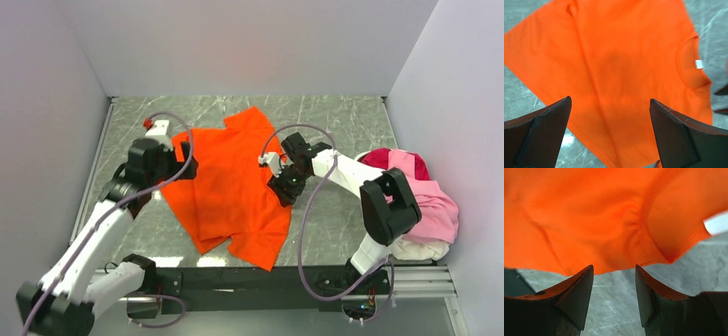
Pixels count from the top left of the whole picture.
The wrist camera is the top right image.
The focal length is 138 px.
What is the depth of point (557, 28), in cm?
32.7
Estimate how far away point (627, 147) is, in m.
0.334
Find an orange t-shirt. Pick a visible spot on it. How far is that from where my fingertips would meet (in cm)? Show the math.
Where the fingertips would meet: pixel (610, 101), depth ≈ 14.9 cm
Orange t-shirt: pixel (619, 66), depth ≈ 34.9 cm
Ahead = object depth − fingertip depth = 34.9 − 14.9 = 20.0 cm
Right of the fingertips ≈ 1.6 cm
Down from the fingertips ≈ -6.4 cm
Straight-line distance = √(ahead² + right² + down²) = √(20.0² + 1.6² + (-6.4)²) = 21.1 cm
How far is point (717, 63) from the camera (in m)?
0.422
